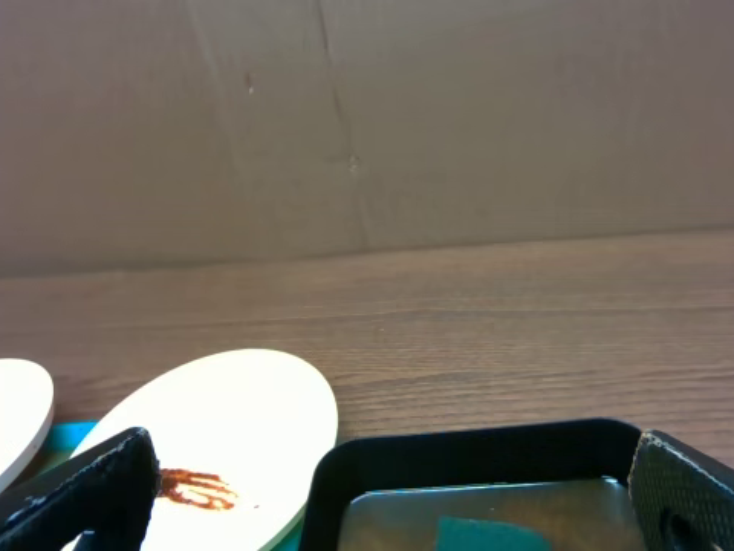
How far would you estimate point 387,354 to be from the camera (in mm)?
445

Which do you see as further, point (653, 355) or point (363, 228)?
point (363, 228)

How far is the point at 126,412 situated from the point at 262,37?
41.1cm

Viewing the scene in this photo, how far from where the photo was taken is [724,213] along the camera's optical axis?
0.542 m

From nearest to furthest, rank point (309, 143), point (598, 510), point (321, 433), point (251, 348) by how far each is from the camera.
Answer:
point (598, 510) → point (321, 433) → point (251, 348) → point (309, 143)

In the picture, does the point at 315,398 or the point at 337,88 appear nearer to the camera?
the point at 315,398

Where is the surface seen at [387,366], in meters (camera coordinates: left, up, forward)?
(-0.018, -0.078, 0.428)

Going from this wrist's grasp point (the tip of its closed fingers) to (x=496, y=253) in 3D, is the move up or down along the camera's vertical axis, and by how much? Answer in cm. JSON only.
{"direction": "up", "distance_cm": 6.1}

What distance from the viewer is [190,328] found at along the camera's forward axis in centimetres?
55.7

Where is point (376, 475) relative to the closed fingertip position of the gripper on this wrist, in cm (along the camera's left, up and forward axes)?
(-0.2, -8.6, 20.4)

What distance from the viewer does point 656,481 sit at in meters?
0.084

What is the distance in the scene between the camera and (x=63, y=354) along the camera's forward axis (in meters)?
0.553

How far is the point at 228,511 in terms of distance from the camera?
305 mm

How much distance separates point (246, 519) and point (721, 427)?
30.2 cm

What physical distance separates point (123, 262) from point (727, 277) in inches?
30.36

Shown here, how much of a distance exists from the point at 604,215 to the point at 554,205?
60 mm

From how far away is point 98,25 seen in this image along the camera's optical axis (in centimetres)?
58.3

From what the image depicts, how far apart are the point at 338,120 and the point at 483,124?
16.8 cm

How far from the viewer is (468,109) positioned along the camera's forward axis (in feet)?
1.791

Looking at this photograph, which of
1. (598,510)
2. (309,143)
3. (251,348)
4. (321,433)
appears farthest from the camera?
(309,143)

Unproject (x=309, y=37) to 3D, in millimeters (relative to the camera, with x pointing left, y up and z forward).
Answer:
(62, 260, 543)

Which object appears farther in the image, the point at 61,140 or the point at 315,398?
the point at 61,140

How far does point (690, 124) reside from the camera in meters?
0.505

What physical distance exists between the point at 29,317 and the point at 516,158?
0.644m

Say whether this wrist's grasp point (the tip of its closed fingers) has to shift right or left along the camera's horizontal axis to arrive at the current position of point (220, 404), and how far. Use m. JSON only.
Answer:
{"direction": "left", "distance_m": 0.116}

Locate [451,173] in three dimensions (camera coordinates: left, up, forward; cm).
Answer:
(-10.2, 12.1, 58.5)

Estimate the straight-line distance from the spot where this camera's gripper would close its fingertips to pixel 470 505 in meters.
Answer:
0.222
